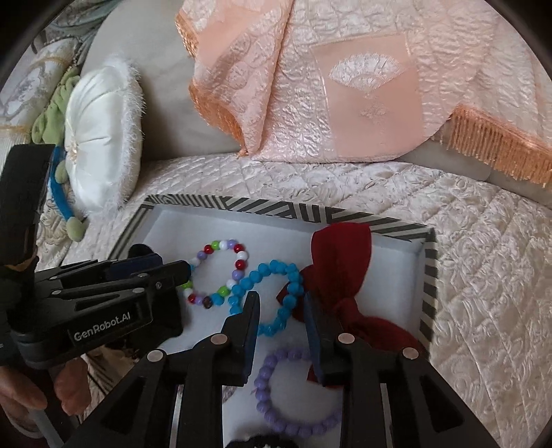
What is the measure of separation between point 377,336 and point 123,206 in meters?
0.47

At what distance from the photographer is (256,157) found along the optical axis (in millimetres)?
285

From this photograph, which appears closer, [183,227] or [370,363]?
[370,363]

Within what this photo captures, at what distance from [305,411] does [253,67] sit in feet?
1.04

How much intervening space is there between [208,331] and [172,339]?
0.04 meters

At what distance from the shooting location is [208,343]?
0.07m

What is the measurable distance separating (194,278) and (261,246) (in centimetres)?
7.3

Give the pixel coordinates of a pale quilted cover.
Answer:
(483, 276)

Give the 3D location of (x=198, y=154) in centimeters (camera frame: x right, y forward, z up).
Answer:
(-16.8, 39.7, 18.9)

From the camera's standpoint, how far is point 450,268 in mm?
132

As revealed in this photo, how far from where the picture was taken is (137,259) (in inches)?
6.16

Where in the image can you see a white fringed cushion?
(104, 138)

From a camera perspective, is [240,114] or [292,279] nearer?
[292,279]

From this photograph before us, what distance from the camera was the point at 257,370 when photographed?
13.4cm

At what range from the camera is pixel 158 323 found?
0.15 meters

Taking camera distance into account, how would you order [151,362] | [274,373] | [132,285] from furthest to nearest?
[274,373] → [132,285] → [151,362]

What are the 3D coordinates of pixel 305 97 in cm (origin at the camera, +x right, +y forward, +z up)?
(3.0, 19.4, 16.4)

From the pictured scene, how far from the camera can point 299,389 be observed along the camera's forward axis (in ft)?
0.39

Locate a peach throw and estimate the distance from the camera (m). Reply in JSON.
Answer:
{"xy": [345, 86], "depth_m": 0.160}

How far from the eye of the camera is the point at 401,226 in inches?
5.13
